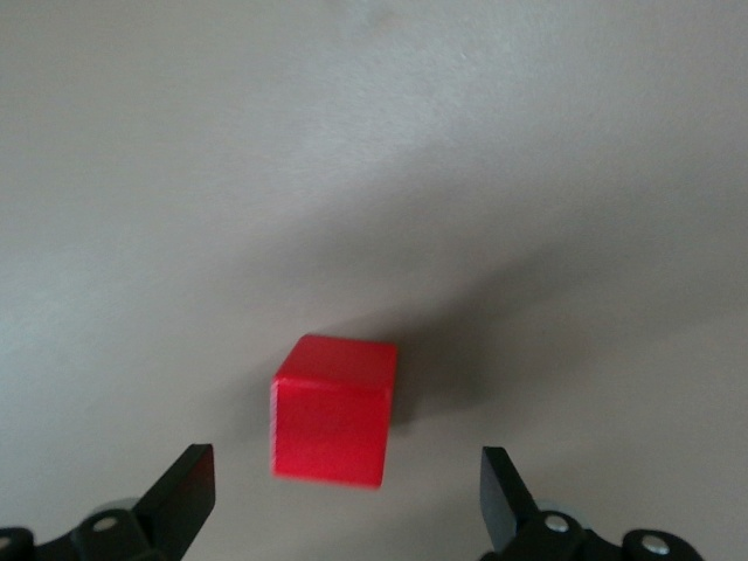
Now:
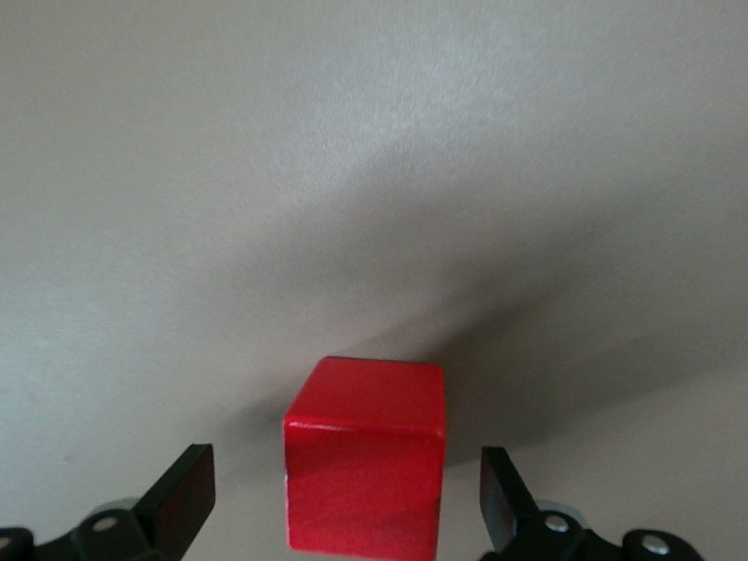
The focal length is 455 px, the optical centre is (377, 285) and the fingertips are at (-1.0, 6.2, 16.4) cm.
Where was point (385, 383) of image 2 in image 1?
[351, 355]
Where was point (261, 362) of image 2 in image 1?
[252, 339]
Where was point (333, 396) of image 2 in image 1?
[310, 364]
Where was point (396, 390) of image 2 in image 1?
[360, 361]
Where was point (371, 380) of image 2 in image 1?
[340, 353]
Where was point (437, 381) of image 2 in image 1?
[392, 354]
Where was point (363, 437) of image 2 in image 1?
[332, 394]
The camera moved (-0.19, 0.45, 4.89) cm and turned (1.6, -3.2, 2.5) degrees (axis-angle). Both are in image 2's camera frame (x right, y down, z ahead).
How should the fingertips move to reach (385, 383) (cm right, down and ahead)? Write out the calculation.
In image 1: (351, 355)
Lens distortion: small, but the parallax is too slight for a reliable depth
Depth ≈ 15.8 cm
Right of the camera = (x − centre x) × depth / focal length = (385 − 377) × 15.8 / 455 = 0.3 cm
Down from the camera = (y − centre y) × depth / focal length = (383 − 285) × 15.8 / 455 = 3.4 cm
From the fingertips = (right, down, depth) − fingertips = (0.3, 3.4, 15.8) − (-1.0, 6.2, 16.4) = (1.3, -2.8, -0.6) cm
Would the fingertips close on that exact spot? no
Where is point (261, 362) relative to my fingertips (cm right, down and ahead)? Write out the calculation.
In image 1: (252, 339)
Lens distortion: small
Corrected for the turn = (252, 339) rotated by (-1.6, 3.2, -2.5) degrees = (281, 356)
Shift in x = 281 − 261 = 20 px
Pixels from centre = 281 − 377 = -96 px
Depth = (focal length × move right − pixels from centre × move ahead) / shift = (455 × (-0.19) − (-96) × 4.89) / 20 = (-86.45 − (-469.44)) / 20 = 382.99 / 20 = 19.1 cm
Right of the camera = (x − centre x) × depth / focal length = (261 − 377) × 19.1 / 455 = -4.9 cm
Down from the camera = (y − centre y) × depth / focal length = (362 − 285) × 19.1 / 455 = 3.2 cm
From the fingertips = (right, down, depth) − fingertips = (-4.9, 3.2, 19.1) − (-1.0, 6.2, 16.4) = (-3.9, -3.0, 2.7) cm
Would the fingertips close on that exact spot? no
